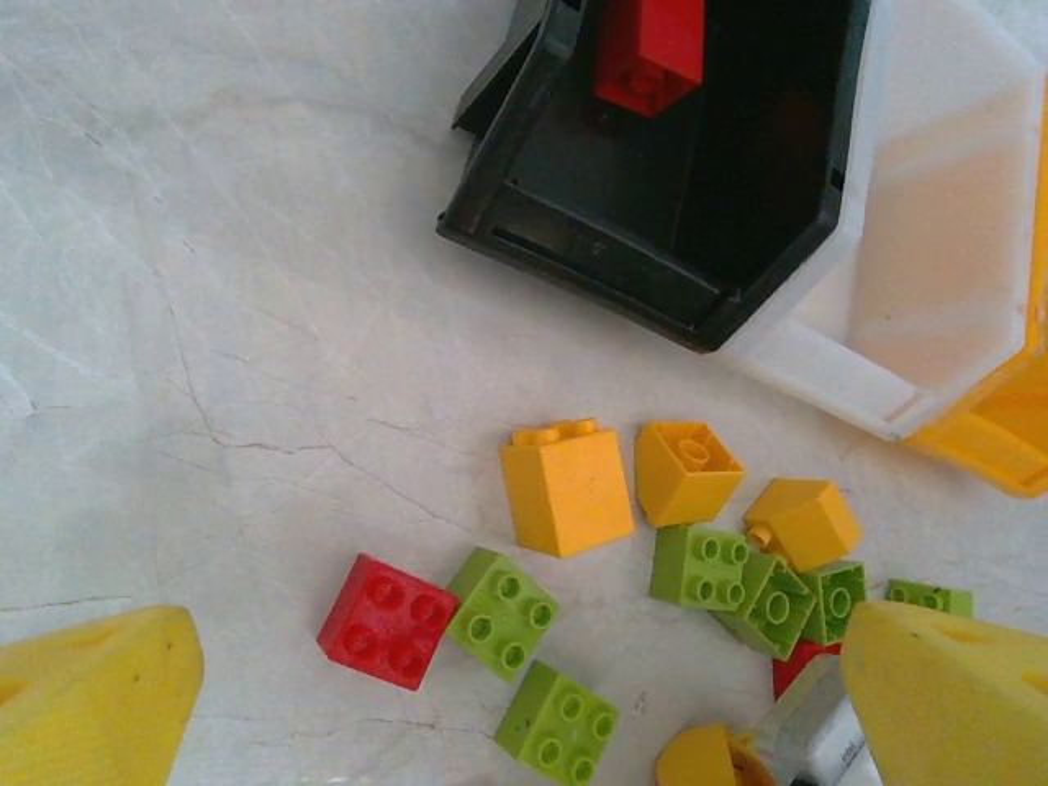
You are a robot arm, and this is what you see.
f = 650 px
Looking at this photo, which side of the green lego at [696, 565] holds the red lego at [383, 629], right or left? Format: JSON Answer: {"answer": "left"}
To correct an aim that landed on the red lego at [383, 629] when the green lego at [696, 565] was the target, which way in the image should it move, right or left? Format: JSON Answer: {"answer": "right"}
Scanning this photo from top to bottom, which of the square green brick at [559, 727] or the green lego at [696, 565] do you reach last? Format: JSON Answer: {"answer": "the square green brick"}
